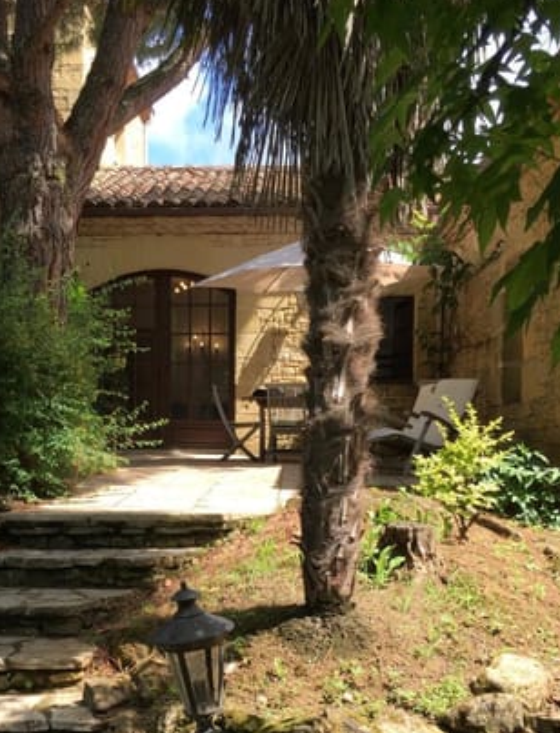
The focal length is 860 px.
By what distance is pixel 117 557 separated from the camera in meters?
5.47

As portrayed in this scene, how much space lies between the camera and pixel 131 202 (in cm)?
1204

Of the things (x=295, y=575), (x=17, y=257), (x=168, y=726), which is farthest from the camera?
(x=17, y=257)

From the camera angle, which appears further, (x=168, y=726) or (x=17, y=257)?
(x=17, y=257)

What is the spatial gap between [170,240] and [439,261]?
4.00 metres

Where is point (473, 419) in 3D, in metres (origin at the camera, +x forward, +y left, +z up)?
(6.27, -1.38, -0.38)

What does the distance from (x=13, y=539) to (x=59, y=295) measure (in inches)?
127

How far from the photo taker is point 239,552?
543 cm

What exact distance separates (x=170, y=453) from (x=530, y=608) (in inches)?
301

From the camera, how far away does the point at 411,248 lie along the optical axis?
10.9 metres

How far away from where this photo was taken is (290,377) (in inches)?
489

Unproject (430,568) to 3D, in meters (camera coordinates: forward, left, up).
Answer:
(4.92, -0.86, -1.16)

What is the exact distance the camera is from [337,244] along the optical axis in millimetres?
4194

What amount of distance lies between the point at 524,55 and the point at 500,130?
232mm

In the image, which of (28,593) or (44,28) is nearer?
(28,593)

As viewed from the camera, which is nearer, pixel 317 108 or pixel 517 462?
pixel 317 108

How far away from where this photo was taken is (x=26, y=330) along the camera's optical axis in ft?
23.0

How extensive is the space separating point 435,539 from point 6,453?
141 inches

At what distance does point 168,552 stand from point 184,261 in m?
7.53

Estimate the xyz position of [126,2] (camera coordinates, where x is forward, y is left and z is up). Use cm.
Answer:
(351, 61, 143)

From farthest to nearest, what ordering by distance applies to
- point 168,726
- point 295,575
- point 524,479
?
point 524,479 → point 295,575 → point 168,726

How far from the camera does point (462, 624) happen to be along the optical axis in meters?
4.51

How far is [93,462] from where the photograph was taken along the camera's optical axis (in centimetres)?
742
